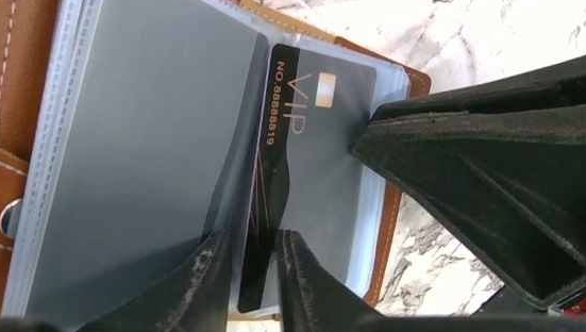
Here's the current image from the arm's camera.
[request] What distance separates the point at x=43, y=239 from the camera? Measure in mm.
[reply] 99
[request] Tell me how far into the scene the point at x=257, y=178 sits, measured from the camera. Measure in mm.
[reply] 140
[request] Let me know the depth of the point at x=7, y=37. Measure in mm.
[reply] 93
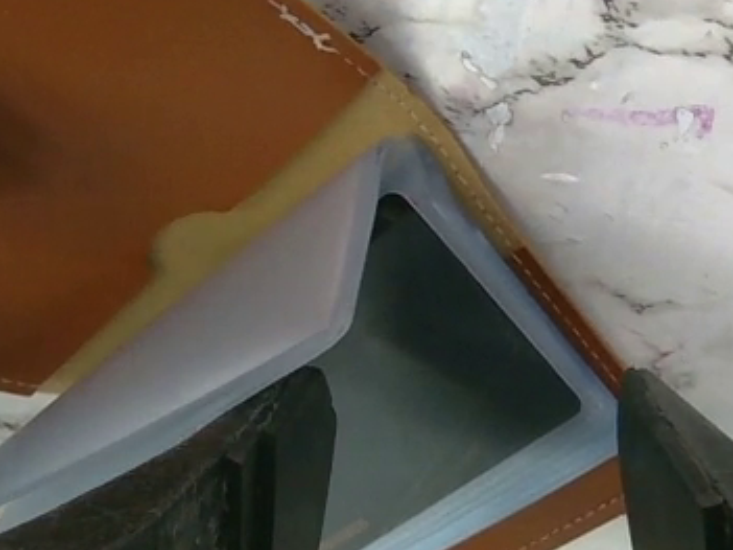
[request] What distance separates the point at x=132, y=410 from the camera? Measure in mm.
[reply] 159
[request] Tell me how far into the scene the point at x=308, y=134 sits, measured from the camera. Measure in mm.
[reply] 163
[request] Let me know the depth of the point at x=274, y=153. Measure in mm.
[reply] 165
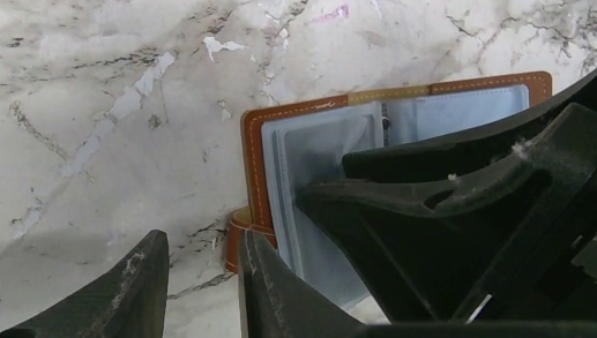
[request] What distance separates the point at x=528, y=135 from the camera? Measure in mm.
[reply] 173
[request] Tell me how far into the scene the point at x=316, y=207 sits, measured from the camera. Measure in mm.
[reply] 208
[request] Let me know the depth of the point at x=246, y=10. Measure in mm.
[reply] 202
